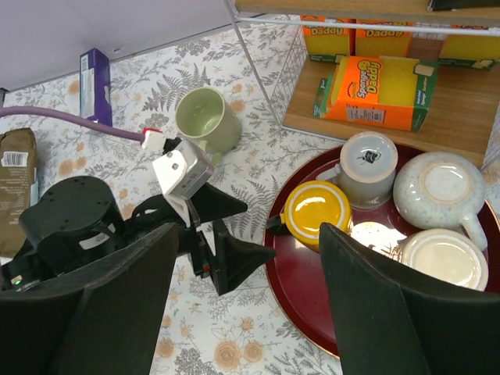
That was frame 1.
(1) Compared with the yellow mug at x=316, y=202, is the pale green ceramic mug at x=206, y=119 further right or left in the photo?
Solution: left
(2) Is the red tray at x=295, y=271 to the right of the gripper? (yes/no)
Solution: Yes.
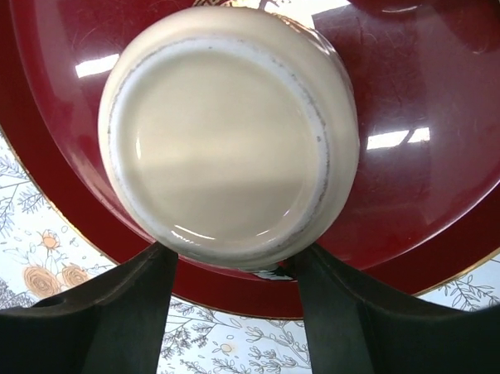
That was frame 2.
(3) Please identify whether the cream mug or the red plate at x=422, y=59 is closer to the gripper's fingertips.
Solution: cream mug
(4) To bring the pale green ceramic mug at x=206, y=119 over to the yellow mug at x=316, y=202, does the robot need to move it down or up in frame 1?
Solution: down
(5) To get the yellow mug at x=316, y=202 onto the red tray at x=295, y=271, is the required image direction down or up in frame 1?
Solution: down
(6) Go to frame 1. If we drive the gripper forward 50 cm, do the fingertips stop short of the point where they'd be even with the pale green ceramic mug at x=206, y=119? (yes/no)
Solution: No.
